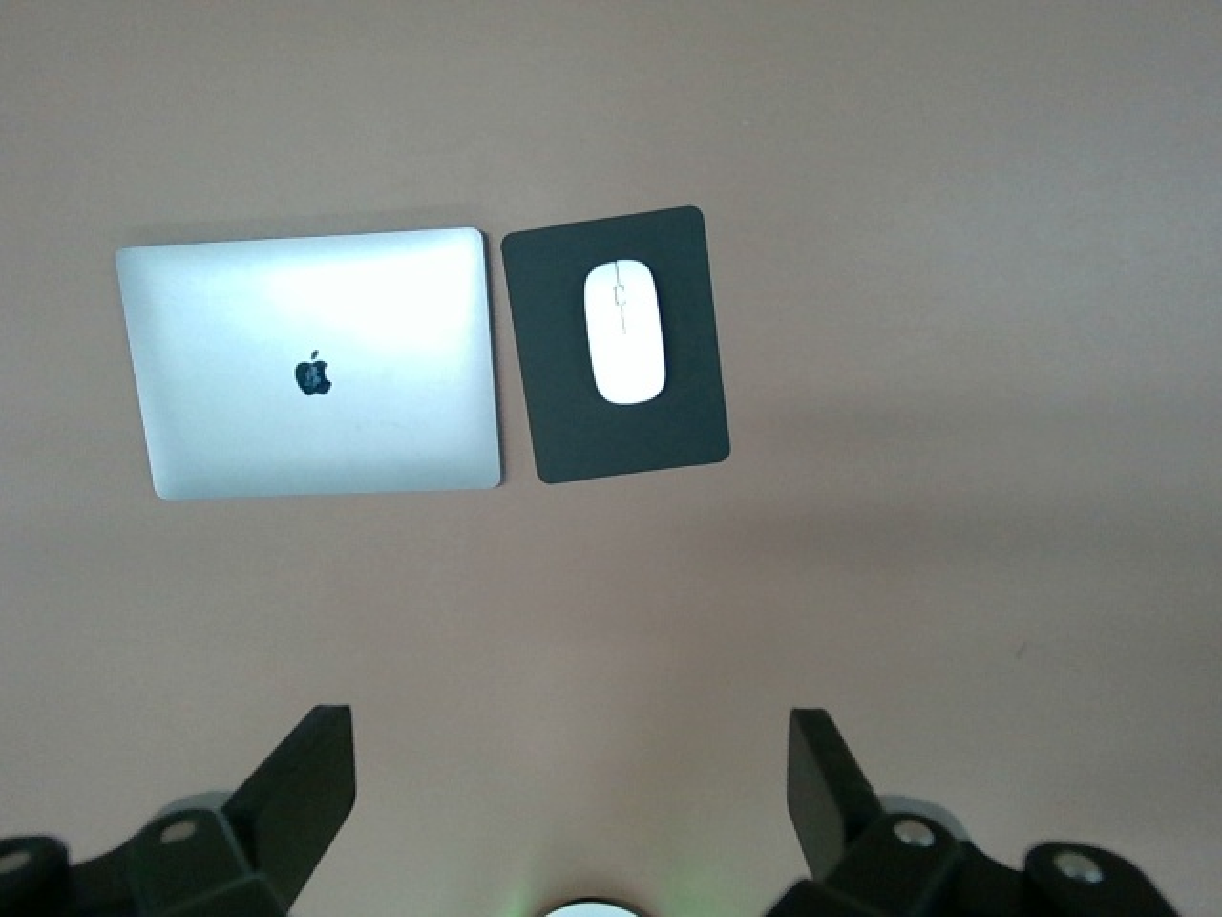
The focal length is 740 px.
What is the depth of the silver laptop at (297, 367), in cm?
63.4
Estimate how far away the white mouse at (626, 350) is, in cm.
58.4
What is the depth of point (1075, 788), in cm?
67.3
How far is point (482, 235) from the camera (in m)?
0.595
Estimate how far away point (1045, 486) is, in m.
0.621
